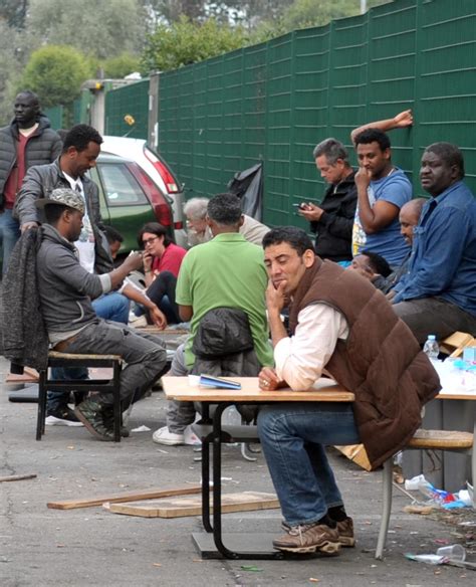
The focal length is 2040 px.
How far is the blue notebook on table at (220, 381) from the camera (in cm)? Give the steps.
Edge pixels: (199, 380), (241, 386)
Physical size ~ 19.3 cm
Size in the image = sqrt((241 - 199)**2 + (386 - 380)**2) = 42 px
Depth = focal length * physical size / size in the image = 2040 * 19.3 / 42 = 937.4 cm
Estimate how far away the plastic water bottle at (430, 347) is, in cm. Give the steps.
Edge pixels: (431, 334), (431, 360)
Physical size ~ 15.1 cm
Size in the image = 360 - 334 = 26 px
Depth = focal length * physical size / size in the image = 2040 * 15.1 / 26 = 1184.8 cm
